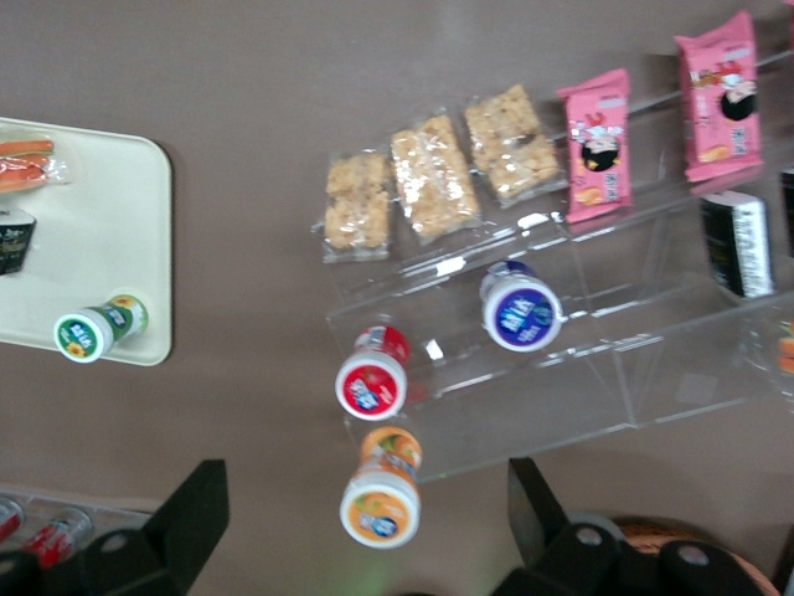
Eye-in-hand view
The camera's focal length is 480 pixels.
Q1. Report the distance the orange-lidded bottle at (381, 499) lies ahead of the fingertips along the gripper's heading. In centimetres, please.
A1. About 16.6 cm along the axis.

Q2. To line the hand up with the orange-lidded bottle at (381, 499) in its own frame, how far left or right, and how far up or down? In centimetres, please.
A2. Move 0.6 cm left and 10.9 cm down.

